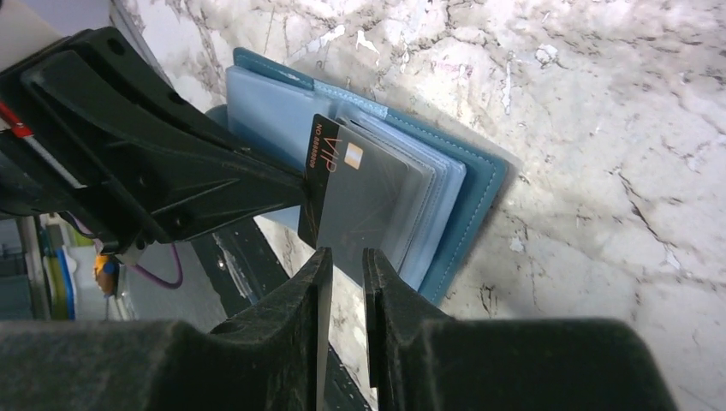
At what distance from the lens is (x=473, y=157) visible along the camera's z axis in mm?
153

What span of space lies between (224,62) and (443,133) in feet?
0.781

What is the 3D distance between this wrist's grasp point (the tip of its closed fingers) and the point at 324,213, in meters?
0.052

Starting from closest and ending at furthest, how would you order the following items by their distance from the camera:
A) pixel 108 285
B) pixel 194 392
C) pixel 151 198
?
pixel 194 392, pixel 151 198, pixel 108 285

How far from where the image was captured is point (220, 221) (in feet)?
0.667

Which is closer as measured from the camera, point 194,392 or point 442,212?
point 194,392

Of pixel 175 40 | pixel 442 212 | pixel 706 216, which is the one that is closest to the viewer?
pixel 706 216

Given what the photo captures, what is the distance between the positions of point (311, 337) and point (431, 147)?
0.326 feet

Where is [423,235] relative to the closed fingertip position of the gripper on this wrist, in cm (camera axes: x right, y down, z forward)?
(3.3, -0.6, 1.7)

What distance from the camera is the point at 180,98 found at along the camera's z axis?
0.188 m

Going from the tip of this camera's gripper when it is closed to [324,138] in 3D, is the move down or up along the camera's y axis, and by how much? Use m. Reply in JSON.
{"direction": "up", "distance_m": 0.052}

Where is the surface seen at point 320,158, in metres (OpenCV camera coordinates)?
(-0.022, -0.024, 0.184)

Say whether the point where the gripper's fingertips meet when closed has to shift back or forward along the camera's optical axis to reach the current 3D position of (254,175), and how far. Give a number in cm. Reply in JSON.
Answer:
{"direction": "forward", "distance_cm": 3.6}

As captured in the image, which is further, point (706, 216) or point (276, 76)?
point (276, 76)

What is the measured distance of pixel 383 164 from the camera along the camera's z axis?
164 millimetres

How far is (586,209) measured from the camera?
132mm

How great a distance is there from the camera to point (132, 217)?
0.190m

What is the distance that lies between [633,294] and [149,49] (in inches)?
21.33

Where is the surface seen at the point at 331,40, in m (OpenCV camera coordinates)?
(-0.020, -0.098, 0.217)

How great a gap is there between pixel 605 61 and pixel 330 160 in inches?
4.59

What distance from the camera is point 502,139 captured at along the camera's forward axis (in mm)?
151

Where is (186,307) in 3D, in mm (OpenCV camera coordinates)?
(-232, 129, 477)

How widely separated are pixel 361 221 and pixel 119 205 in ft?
0.403

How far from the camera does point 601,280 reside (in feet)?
0.431

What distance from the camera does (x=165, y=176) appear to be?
18.7 centimetres

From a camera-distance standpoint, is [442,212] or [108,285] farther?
[108,285]

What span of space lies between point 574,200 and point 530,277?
0.118 ft
